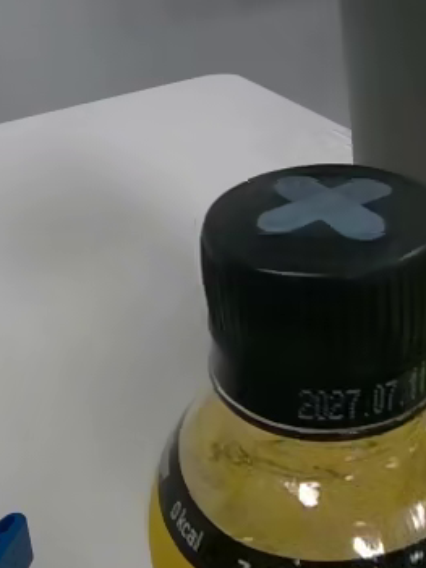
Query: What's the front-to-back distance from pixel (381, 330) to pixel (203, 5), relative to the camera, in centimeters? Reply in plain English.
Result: It's 160.9 centimeters farther away.
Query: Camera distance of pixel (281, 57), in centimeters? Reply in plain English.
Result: It's roughly 184.8 centimeters from the lens.
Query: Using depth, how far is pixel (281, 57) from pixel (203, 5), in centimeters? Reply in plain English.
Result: ~28.2 centimeters
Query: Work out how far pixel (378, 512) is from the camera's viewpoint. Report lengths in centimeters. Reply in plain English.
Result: Its depth is about 8.1 centimeters.
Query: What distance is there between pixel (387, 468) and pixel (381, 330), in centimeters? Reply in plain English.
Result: Around 2.4 centimeters, point to point.
